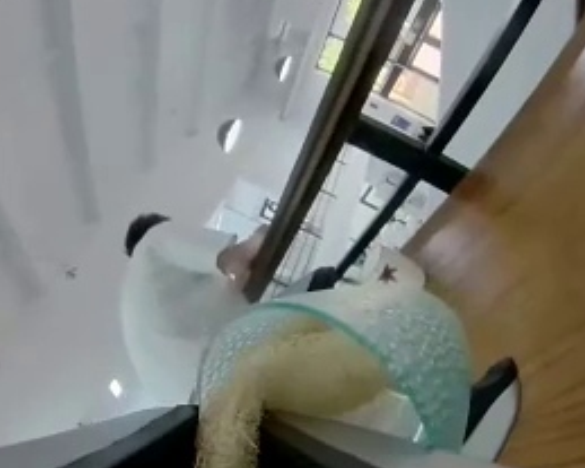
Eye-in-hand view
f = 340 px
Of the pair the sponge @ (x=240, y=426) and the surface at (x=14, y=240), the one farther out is the surface at (x=14, y=240).
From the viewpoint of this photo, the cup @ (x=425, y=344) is eleven centimetres away.
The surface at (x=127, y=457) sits six centimetres from the camera.
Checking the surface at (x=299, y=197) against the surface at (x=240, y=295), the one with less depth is the surface at (x=299, y=197).
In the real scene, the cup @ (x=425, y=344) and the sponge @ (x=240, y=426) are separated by six centimetres, point to point.
